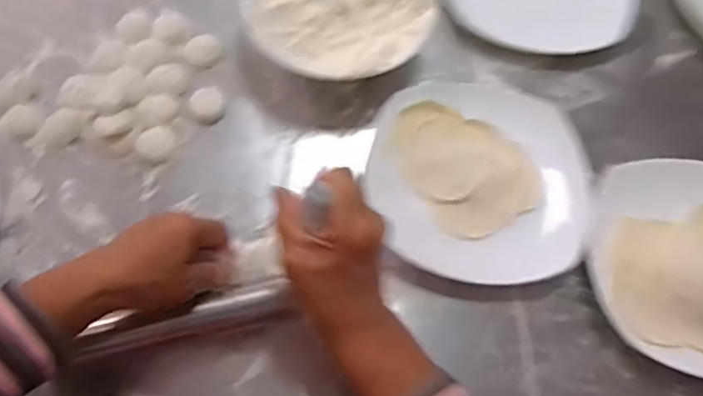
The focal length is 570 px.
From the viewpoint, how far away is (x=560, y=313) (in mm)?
502

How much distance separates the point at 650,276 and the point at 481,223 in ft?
0.430

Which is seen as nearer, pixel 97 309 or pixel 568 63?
pixel 97 309

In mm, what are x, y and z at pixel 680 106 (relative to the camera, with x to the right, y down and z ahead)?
(302, -87, 594)

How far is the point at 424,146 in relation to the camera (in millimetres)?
519

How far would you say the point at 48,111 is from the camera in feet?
1.675

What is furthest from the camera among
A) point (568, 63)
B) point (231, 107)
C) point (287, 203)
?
point (568, 63)

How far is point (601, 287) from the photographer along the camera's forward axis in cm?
49.2

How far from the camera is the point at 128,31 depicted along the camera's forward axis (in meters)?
0.557

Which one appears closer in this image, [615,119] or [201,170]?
[201,170]

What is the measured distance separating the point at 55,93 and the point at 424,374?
41.6 cm

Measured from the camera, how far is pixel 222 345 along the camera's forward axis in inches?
17.47

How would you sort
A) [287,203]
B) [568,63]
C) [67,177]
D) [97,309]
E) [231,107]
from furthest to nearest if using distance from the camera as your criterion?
1. [568,63]
2. [231,107]
3. [67,177]
4. [287,203]
5. [97,309]

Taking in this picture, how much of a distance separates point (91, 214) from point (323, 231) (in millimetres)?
230

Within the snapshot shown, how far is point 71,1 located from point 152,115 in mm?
197

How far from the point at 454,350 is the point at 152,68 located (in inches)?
14.64

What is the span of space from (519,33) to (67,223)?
1.547ft

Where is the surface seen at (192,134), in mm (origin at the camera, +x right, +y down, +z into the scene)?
(-150, -59, 518)

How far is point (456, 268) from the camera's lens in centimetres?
49.4

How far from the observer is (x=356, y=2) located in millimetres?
556

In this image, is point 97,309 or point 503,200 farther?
point 503,200

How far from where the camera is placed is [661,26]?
2.092 feet

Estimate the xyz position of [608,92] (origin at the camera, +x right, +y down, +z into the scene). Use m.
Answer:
(0.236, -0.099, 0.585)
